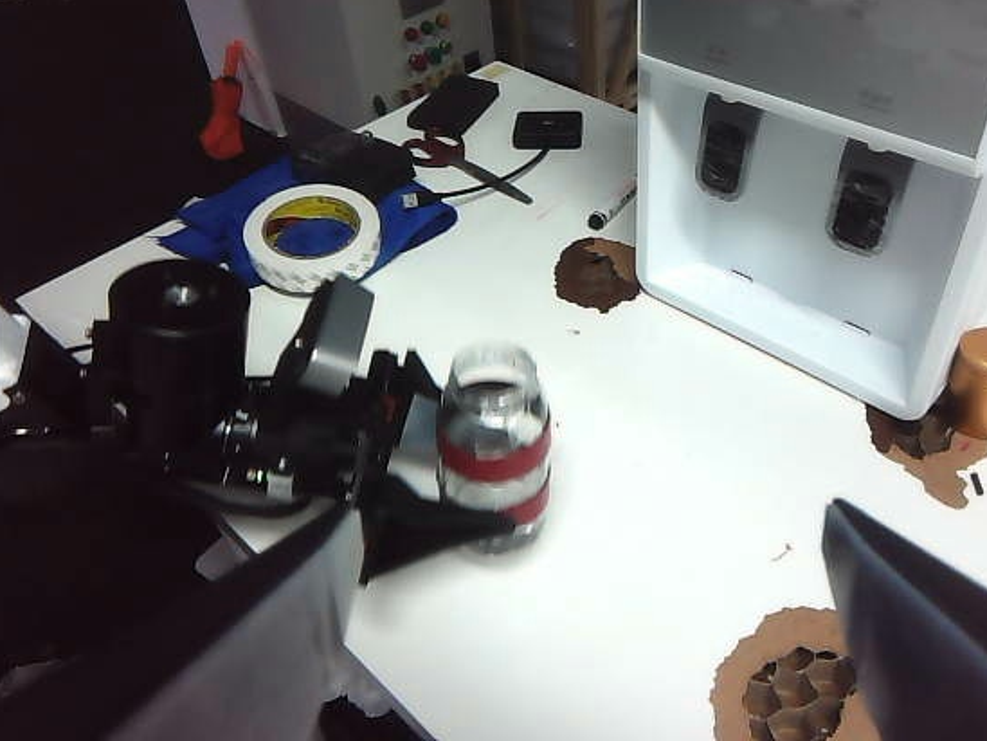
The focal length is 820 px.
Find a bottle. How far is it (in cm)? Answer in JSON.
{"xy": [496, 411], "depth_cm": 43.3}
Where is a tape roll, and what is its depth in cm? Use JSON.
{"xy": [296, 273], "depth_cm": 68.3}
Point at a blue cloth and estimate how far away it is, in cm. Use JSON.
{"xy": [215, 219], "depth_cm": 77.9}
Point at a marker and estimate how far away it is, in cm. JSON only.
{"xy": [598, 217], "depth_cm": 77.7}
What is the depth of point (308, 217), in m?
0.753
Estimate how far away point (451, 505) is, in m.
0.454
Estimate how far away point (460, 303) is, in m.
0.704
